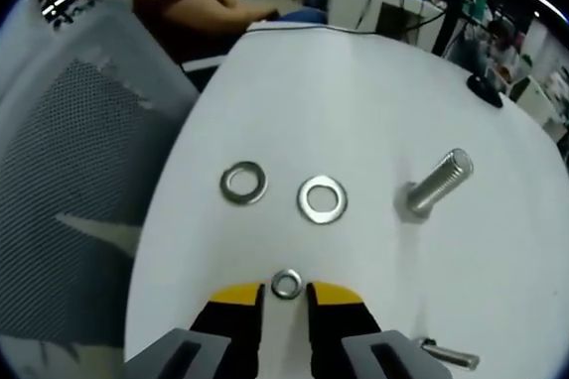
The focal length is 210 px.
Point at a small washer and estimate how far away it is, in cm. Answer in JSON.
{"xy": [321, 182], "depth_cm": 15.3}
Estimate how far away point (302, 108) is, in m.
0.19
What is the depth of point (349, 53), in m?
0.24
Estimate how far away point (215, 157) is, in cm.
16.8
